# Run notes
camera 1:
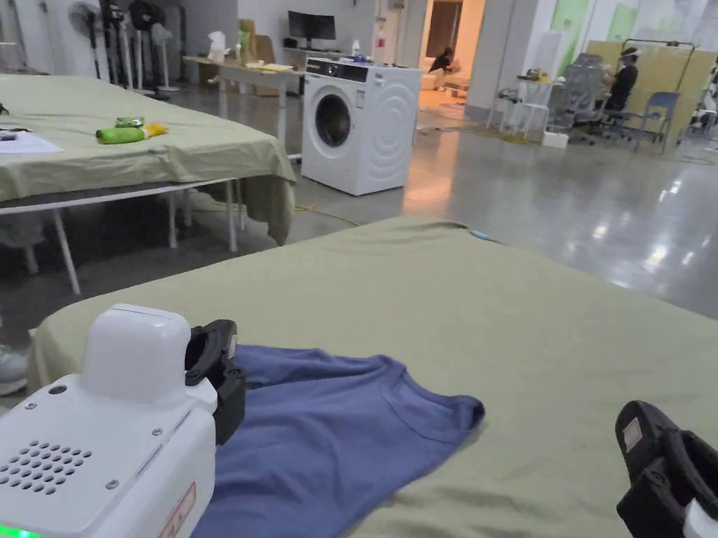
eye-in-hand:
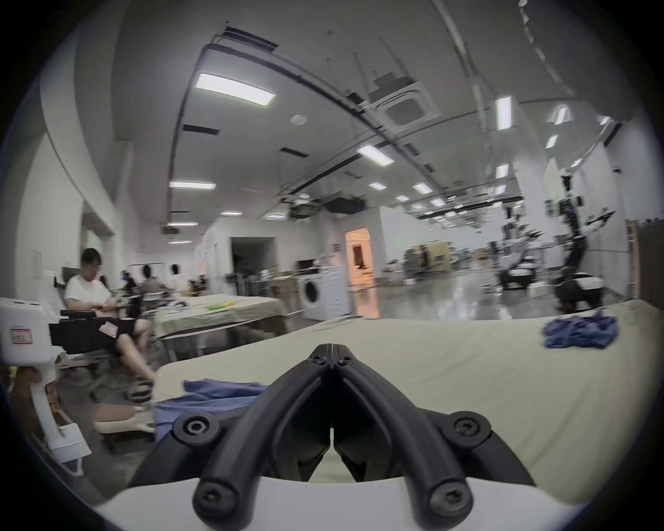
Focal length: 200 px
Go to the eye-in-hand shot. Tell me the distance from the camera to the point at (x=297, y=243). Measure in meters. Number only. 7.53
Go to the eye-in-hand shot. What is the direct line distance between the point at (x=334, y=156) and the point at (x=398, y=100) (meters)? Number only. 3.09
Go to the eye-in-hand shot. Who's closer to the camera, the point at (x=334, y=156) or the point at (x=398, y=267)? point at (x=334, y=156)
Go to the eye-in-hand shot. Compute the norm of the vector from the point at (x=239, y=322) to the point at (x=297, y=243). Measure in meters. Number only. 6.17
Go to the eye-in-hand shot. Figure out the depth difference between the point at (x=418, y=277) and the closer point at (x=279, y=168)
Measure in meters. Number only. 0.85
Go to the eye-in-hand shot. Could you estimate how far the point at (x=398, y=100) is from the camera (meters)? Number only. 2.29
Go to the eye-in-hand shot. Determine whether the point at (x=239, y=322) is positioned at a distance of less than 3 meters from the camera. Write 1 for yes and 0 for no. 1
